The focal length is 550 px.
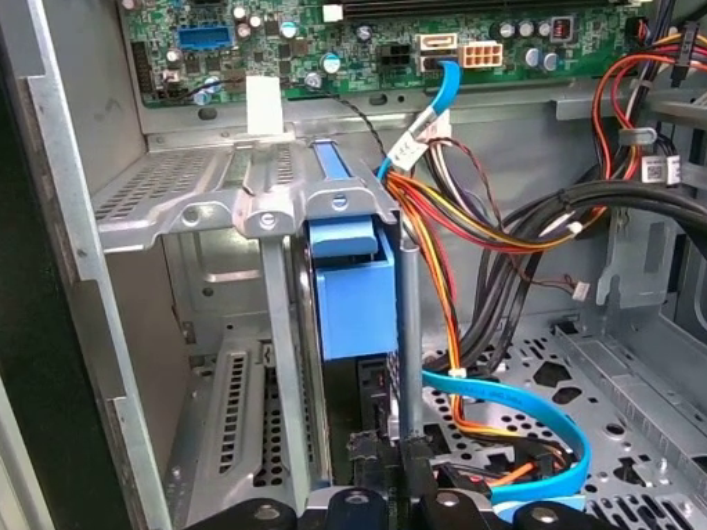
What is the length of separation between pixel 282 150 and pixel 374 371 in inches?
4.88

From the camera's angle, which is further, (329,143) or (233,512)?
(329,143)

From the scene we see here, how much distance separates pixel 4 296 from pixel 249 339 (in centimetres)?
20.8

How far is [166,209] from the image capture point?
0.157m

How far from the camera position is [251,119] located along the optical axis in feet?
0.693

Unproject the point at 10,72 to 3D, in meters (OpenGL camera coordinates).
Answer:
(-0.068, 0.038, -0.107)

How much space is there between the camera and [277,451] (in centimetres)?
23.2

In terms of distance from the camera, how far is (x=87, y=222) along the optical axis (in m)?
0.123

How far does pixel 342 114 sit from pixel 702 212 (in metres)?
0.168

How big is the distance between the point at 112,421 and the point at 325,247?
71mm

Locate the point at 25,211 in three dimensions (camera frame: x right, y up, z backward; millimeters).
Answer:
(-69, 11, -114)

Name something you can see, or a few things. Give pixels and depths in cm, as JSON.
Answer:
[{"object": "disk", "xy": [357, 291], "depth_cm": 14.9}, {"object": "drive cage", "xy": [204, 205], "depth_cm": 13.4}]

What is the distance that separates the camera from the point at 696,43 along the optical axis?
250 mm

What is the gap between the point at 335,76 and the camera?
26.3 cm

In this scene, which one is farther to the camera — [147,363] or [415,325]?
[147,363]

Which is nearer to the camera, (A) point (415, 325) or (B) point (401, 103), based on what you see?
(A) point (415, 325)

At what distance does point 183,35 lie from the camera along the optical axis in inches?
9.76

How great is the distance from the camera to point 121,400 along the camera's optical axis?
0.140 m
